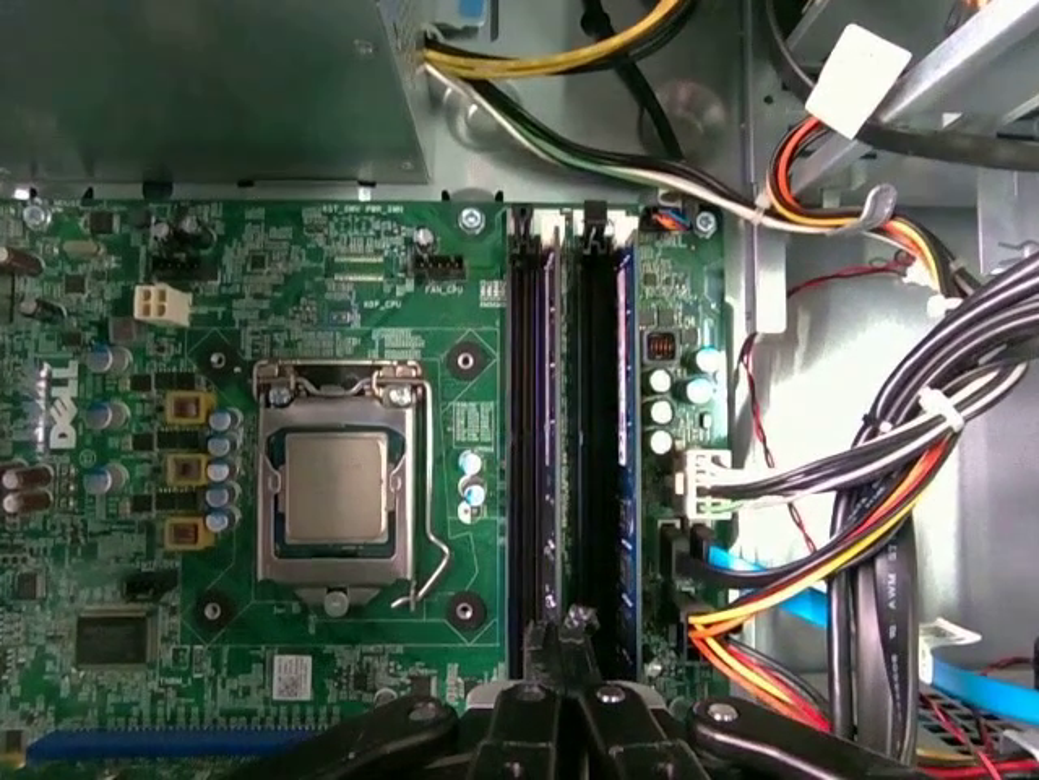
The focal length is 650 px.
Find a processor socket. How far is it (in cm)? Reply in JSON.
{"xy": [331, 489], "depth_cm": 18.9}
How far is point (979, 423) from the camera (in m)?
0.220
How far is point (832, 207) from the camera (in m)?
0.183
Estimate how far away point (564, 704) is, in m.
0.117
